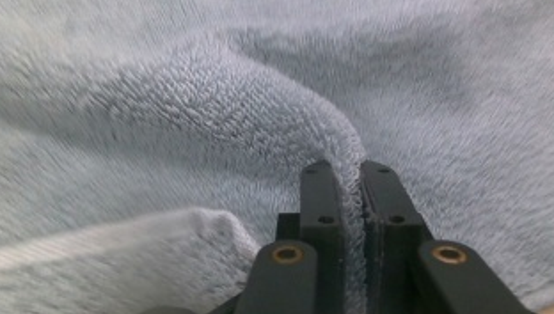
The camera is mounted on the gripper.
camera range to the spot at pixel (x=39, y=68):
5.8 inches
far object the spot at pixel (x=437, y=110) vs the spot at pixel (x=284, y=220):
The spot at pixel (x=437, y=110)
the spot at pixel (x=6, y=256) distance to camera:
4.3 inches
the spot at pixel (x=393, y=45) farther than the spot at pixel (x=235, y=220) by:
1.3 inches
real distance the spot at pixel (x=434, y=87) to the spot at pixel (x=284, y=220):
3.4 inches
